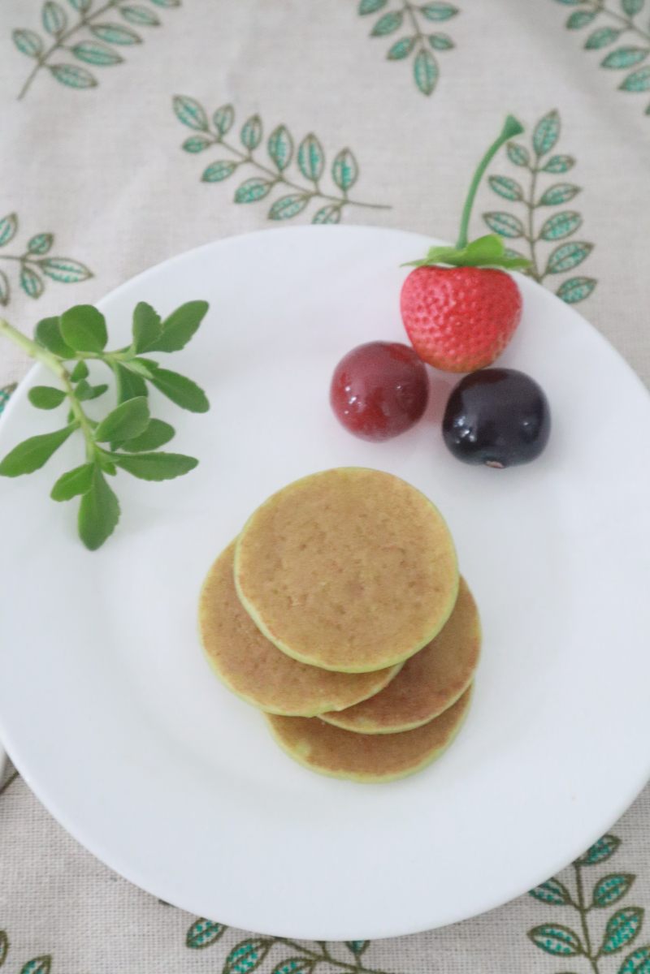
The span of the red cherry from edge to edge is 1.0 inches.
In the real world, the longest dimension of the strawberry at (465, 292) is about 2.6 inches.
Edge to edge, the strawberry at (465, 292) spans 1.2 inches.
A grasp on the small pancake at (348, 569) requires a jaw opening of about 2.1 inches.
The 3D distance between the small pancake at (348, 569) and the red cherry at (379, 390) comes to 1.9 inches.
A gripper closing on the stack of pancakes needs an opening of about 2.9 inches.
